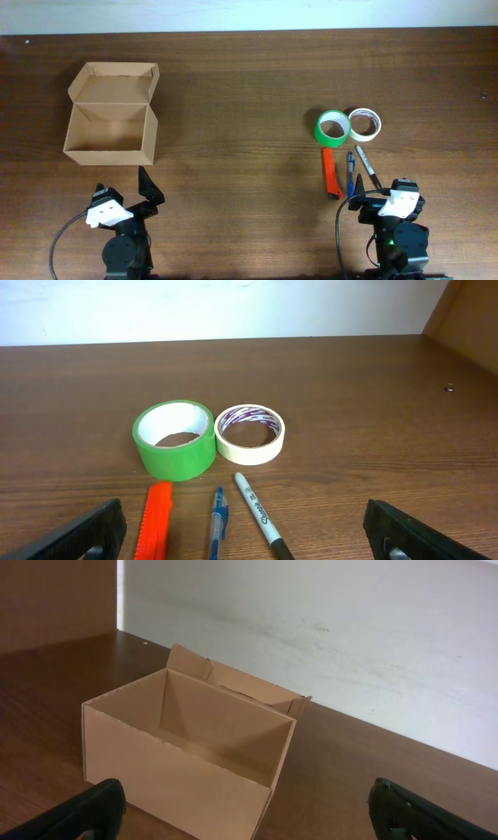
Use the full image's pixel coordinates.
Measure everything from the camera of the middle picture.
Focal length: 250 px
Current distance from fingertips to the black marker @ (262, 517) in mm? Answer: 159 mm.
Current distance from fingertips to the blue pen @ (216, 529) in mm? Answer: 158 mm.
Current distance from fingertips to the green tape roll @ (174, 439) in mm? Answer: 259 mm.
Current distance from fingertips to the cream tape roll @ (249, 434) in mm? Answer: 252 mm.
